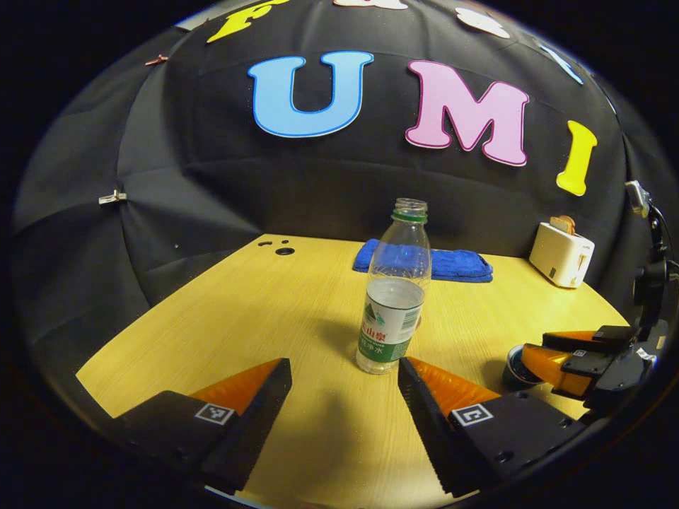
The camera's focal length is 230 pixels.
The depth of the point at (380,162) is 533 mm.
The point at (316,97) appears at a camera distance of 444 mm.
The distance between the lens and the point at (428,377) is 114 mm.
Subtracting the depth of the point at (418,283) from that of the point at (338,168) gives 358 mm.
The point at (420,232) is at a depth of 190 mm.
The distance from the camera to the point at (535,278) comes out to 463 mm.
